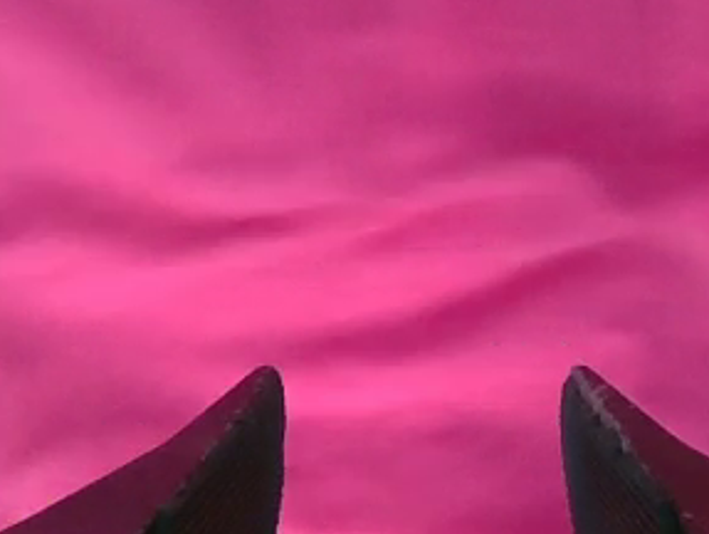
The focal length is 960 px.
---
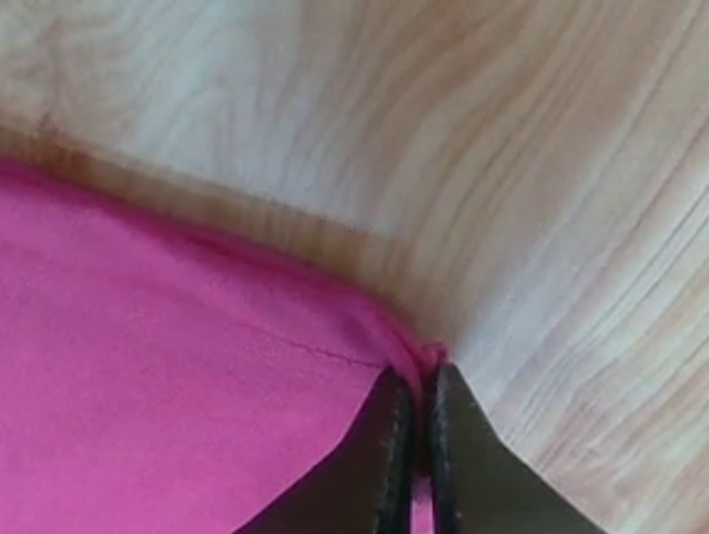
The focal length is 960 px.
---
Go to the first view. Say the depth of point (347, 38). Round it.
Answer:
0.19m
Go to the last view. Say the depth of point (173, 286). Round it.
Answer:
0.14m
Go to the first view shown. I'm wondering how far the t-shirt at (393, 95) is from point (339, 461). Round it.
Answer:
0.12m
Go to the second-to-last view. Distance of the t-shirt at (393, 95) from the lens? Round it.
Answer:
0.19m
